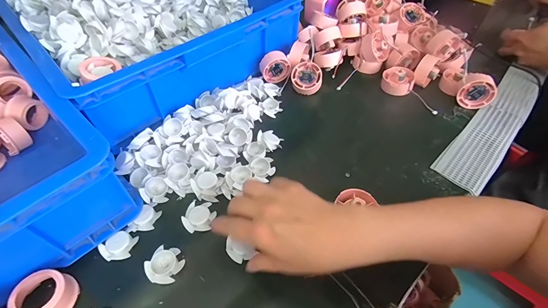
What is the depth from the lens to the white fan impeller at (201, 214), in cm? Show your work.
Edges: (181, 216), (215, 216)
Physical span parallel to the image plane ≈ 4.4 cm
Span in the image = 215 - 181 = 34 px
Focal length ≈ 280 px
Depth = focal length * physical span / span in the image = 280 * 4.4 / 34 = 36.2 cm
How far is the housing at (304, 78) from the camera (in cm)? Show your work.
Edges: (306, 61), (306, 95)
Physical span parallel to the image plane ≈ 6.3 cm
Span in the image = 95 - 61 = 34 px
Depth = focal length * physical span / span in the image = 280 * 6.3 / 34 = 51.9 cm
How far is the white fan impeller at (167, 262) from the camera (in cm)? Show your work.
Edges: (143, 264), (185, 264)
Physical span parallel to the image plane ≈ 4.7 cm
Span in the image = 185 - 143 = 42 px
Depth = focal length * physical span / span in the image = 280 * 4.7 / 42 = 31.3 cm
